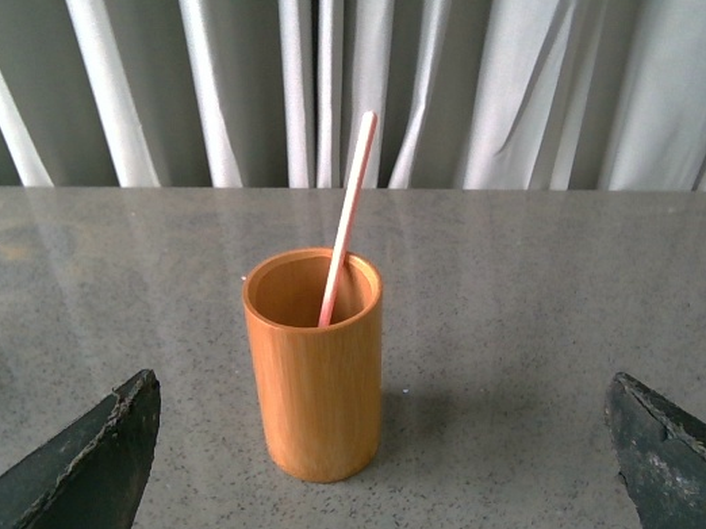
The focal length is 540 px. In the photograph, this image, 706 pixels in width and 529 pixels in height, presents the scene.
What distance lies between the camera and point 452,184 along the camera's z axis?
2.382 ft

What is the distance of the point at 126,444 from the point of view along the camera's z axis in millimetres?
83

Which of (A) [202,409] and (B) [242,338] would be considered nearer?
(A) [202,409]

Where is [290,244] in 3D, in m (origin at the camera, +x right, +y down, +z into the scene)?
(-0.069, -0.022, 0.593)

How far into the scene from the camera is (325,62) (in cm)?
61.0

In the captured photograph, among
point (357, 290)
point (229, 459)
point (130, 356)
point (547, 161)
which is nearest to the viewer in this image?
point (357, 290)

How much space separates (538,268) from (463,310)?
11.1cm

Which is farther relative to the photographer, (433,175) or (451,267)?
(433,175)

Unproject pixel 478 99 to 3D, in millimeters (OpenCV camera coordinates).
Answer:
(149, -197, 646)

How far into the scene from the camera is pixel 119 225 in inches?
24.75

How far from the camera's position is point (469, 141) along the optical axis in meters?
0.68

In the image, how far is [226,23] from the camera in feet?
1.99

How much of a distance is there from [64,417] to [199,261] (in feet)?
0.71

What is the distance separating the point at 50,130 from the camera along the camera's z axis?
0.69m

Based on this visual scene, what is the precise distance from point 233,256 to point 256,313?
0.30 meters

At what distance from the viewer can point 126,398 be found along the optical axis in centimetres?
8.6

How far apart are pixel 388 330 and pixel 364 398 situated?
0.513ft

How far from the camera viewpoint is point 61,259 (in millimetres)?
569

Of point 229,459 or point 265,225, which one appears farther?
point 265,225

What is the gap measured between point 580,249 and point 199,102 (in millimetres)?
473

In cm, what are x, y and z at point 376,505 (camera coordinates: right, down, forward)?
(1.5, 14.9, 33.2)

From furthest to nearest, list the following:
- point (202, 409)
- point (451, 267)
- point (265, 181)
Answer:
point (265, 181) → point (451, 267) → point (202, 409)

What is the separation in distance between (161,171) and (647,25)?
60.4 centimetres
